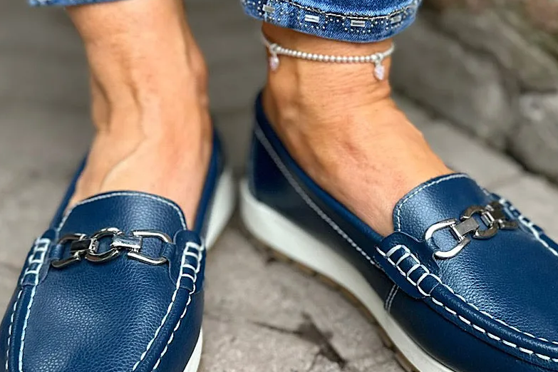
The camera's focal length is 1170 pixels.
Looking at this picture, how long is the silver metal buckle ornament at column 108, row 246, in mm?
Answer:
Roughly 59mm.
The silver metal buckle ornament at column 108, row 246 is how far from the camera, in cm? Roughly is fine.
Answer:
Close to 57cm.
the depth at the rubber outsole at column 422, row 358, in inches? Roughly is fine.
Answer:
Roughly 23in from the viewpoint.
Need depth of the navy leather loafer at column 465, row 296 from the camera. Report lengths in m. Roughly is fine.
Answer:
Looks like 0.55m.
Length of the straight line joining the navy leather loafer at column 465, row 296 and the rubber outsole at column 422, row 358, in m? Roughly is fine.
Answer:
They're about 0.05m apart.
